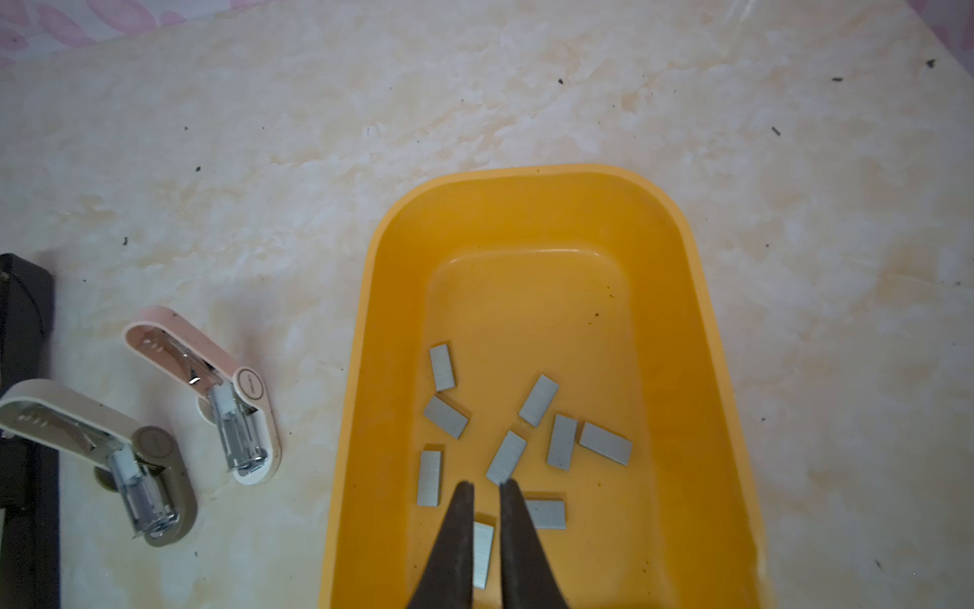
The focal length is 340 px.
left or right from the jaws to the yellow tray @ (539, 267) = right
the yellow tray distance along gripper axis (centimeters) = 15.7
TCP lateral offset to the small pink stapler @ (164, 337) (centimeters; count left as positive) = +17.1
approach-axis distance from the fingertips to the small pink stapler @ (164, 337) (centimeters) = 9.7
